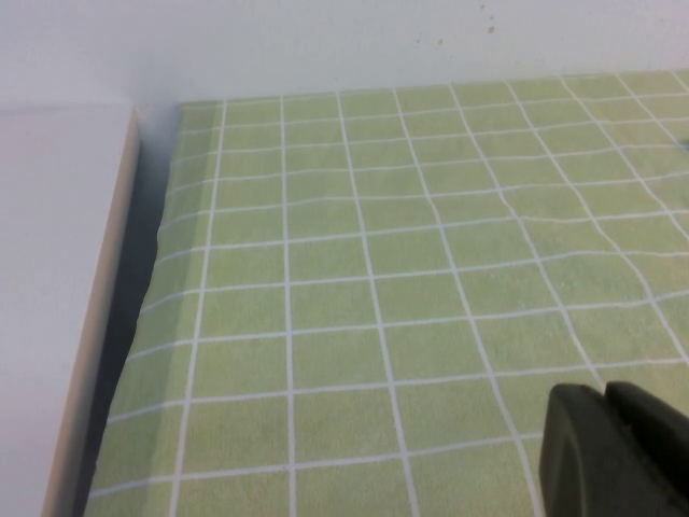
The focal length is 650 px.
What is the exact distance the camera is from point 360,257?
422 mm

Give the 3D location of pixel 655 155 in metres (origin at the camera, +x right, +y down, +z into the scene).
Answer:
(0.246, -0.088, 0.514)

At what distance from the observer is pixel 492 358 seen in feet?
1.15

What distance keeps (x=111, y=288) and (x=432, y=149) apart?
27.3cm

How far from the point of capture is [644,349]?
1.153 feet

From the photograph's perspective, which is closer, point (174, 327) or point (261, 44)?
point (174, 327)

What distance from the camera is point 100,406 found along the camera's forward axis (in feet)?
1.24

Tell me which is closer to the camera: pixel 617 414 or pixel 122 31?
pixel 617 414

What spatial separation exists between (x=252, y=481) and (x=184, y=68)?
1.405 ft

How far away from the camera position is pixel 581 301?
38.2cm

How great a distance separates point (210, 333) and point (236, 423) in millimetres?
68

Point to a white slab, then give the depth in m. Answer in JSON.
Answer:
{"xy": [55, 303], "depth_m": 0.395}

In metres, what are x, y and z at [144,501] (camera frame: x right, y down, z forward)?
(-0.087, 0.104, 0.290)

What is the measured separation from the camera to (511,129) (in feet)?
1.82

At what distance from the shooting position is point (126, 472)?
0.992ft

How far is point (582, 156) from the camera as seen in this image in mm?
516

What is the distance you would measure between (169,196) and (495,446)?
1.010 feet

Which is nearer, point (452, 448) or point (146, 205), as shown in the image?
point (452, 448)
